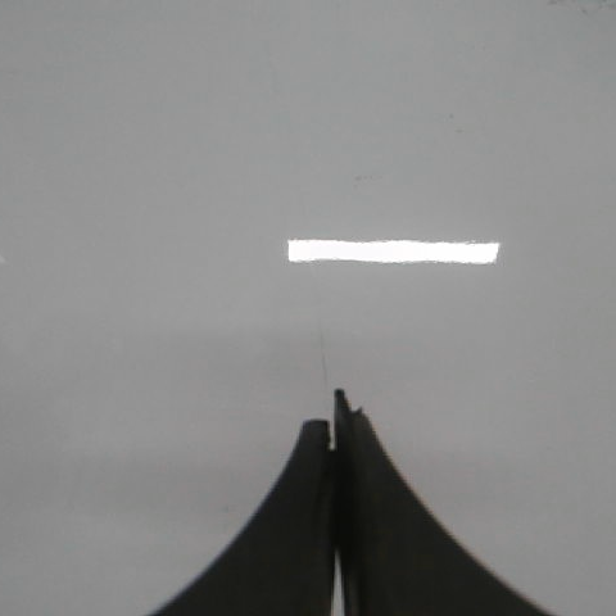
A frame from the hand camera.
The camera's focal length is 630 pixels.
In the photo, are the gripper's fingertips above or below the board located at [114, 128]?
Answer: below
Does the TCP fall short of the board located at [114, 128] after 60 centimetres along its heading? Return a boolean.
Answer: false
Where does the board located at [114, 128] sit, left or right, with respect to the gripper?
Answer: left
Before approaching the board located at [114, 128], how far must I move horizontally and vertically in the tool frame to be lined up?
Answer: 11.2 centimetres to the left, 3.6 centimetres up
